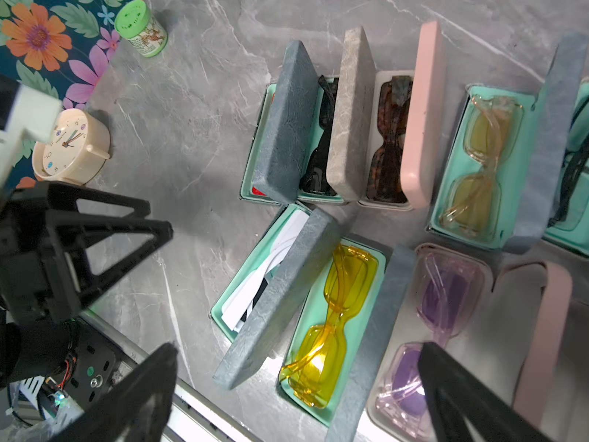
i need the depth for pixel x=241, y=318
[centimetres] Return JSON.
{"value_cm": 27.7}
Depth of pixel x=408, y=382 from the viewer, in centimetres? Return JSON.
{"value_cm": 22.3}
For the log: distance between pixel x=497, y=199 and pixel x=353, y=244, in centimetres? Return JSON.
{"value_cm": 14.3}
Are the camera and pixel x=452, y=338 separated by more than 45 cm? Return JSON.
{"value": false}
